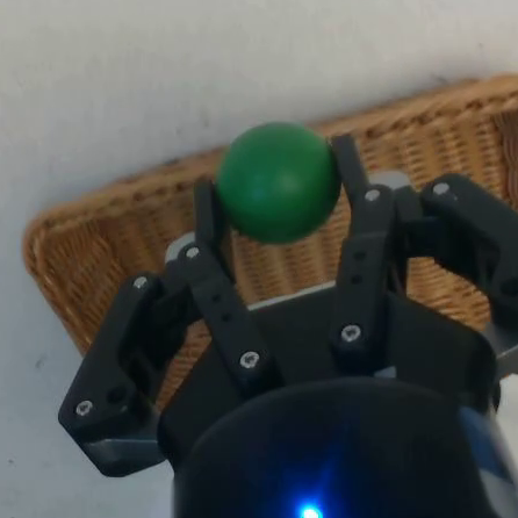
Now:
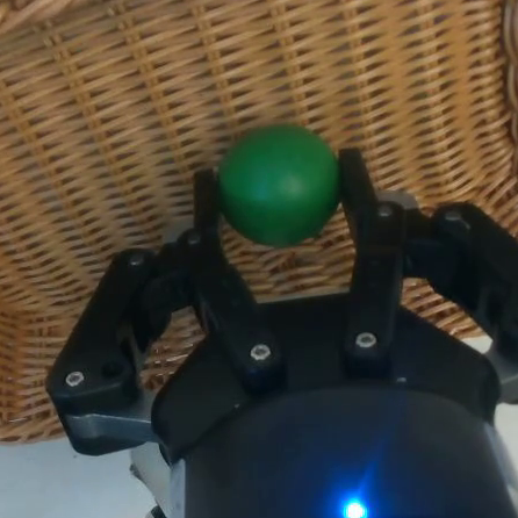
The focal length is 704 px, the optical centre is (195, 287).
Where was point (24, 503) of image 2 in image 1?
[148, 484]
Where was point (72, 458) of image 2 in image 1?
hidden
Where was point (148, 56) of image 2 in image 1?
hidden
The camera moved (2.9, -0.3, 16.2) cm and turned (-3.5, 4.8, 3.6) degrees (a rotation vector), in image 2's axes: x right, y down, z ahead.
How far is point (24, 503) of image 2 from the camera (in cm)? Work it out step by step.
In image 1: (148, 484)
Lens distortion: small
Without the rotation = (148, 484) rotated by (3.5, -4.8, -3.6) degrees = (101, 444)
Disparity in x = 101 - 24 = 77 px
Pixels from centre = 101 - 195 = -94 px
Depth = (focal length * move right - pixels from centre * move ahead) / disparity = (704 * 2.9 - (-94) * 16.2) / 77 = (2041.6 - (-1522.8)) / 77 = 3564.4 / 77 = 46.3 cm
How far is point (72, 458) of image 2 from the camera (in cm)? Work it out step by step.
In image 1: hidden, so can't triangulate
Depth by eye ~ 43.8 cm
